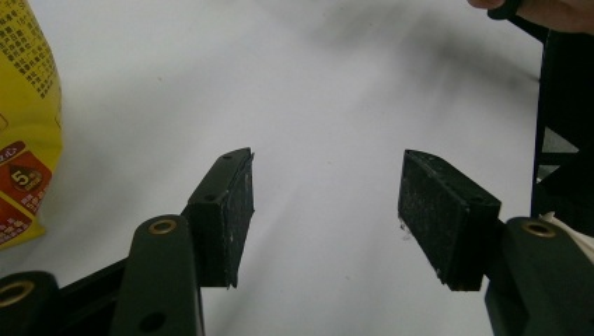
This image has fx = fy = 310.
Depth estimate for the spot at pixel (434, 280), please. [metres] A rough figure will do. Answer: 0.19 m
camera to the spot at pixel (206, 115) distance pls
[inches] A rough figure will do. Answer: 8 in
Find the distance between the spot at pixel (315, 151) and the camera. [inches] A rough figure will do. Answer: 8 in
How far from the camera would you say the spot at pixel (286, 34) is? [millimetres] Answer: 259 mm
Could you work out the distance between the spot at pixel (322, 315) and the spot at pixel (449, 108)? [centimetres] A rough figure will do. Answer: 21 cm
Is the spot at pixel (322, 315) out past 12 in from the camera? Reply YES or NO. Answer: NO
